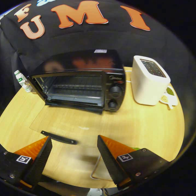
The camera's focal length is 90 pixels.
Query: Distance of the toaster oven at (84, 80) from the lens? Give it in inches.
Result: 15.5
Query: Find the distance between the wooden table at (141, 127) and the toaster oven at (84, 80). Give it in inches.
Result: 12.9
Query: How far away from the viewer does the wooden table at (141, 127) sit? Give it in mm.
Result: 281
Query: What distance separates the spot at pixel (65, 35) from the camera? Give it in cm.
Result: 46.3
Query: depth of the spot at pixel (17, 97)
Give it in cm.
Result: 42.1
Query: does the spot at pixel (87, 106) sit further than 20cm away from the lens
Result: yes
